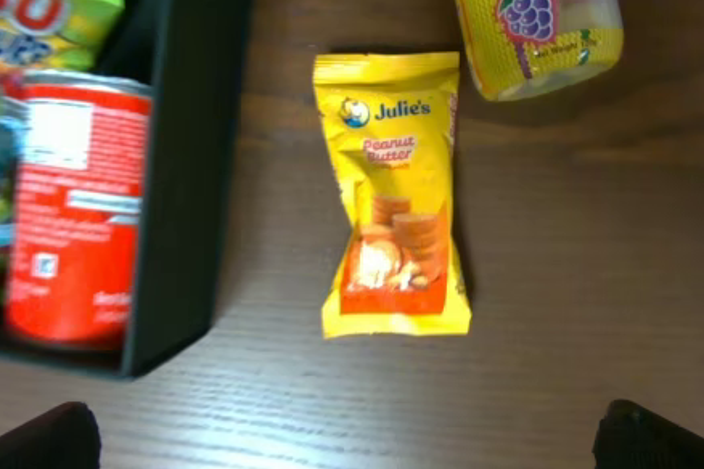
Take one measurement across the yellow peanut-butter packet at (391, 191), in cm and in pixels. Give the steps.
Physical span ≈ 12.0 cm
Endpoints: (386, 57), (397, 333)
Apparent span = √((397 - 386)² + (333 - 57)²) = 276 px
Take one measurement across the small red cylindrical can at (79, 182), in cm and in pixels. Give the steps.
Physical span ≈ 9.9 cm
Endpoints: (64, 348), (89, 75)
Apparent span = √((89 - 64)² + (348 - 75)²) = 274 px
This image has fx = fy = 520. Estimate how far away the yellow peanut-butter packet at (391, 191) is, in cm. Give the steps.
Depth = focal length × physical span / apparent span = 520 × 12.0 / 276 = 22.6 cm
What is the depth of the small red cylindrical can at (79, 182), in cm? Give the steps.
Depth = focal length × physical span / apparent span = 520 × 9.9 / 274 = 18.8 cm
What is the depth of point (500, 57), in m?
0.191
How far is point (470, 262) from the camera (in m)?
0.242
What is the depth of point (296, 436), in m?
0.256
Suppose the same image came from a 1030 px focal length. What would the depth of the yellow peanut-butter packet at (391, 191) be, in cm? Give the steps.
Depth = focal length × physical span / apparent span = 1030 × 12.0 / 276 = 44.8 cm
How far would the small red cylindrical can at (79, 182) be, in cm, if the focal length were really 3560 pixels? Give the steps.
Depth = focal length × physical span / apparent span = 3560 × 9.9 / 274 = 128.6 cm
